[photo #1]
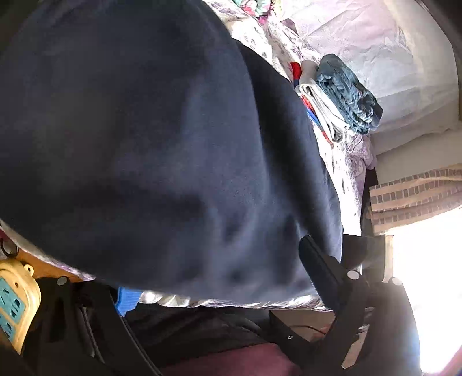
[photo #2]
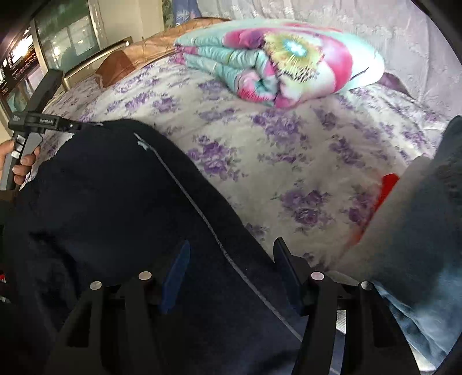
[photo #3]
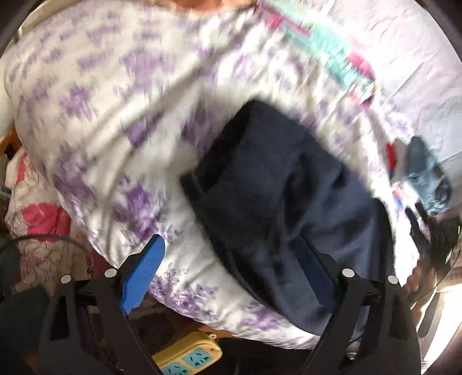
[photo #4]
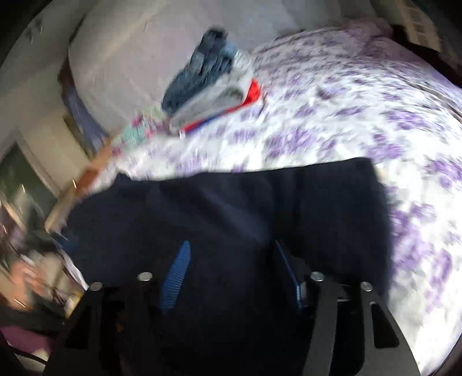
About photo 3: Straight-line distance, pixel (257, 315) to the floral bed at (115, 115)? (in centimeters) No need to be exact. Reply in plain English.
Close to 24 centimetres.
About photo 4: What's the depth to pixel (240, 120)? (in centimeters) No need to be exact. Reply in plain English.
Close to 28 centimetres.
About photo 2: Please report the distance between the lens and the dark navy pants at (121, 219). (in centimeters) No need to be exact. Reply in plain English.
Around 13 centimetres.
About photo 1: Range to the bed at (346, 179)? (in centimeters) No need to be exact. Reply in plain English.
The depth is 60 centimetres.
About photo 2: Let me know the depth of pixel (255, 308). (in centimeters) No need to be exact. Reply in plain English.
11 centimetres from the camera.
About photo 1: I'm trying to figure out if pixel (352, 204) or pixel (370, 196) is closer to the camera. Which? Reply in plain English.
Pixel (352, 204) is closest.
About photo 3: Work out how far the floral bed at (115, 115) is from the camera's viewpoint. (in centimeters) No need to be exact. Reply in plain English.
I'd estimate 13 centimetres.
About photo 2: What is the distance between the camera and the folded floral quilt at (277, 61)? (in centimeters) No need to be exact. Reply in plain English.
Approximately 16 centimetres.
